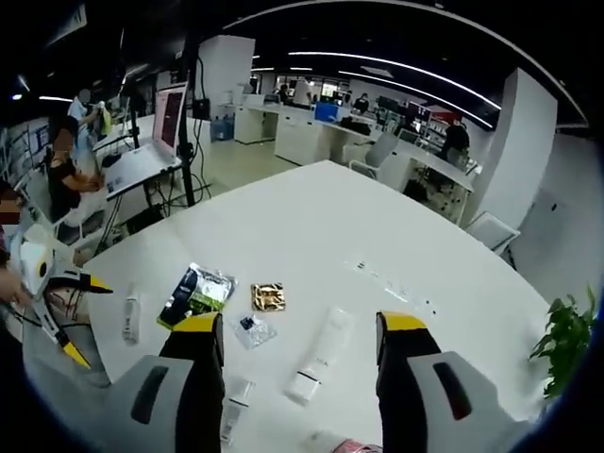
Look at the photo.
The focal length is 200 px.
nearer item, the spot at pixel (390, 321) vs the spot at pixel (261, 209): spot at pixel (390, 321)
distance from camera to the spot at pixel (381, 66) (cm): 381
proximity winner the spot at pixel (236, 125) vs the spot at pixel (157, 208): spot at pixel (157, 208)
